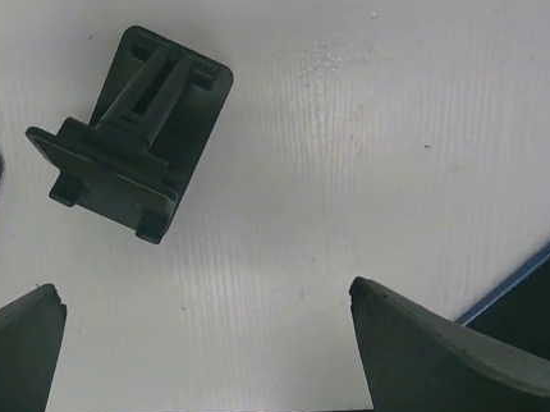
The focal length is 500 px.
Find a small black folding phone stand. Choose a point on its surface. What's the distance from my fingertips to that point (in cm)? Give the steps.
Where the fingertips would meet: at (206, 289), depth ≈ 14.9 cm
Small black folding phone stand: at (125, 165), depth ≈ 21.1 cm
Ahead = object depth - fingertip depth = 21.1 - 14.9 = 6.2 cm
Right of the fingertips ≈ -3.5 cm
Down from the fingertips ≈ -4.5 cm
Distance = √(ahead² + right² + down²) = √(6.2² + (-3.5)² + (-4.5)²) = 8.4 cm
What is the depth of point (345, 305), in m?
0.33
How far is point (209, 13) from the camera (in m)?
0.29
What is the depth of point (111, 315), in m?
0.34
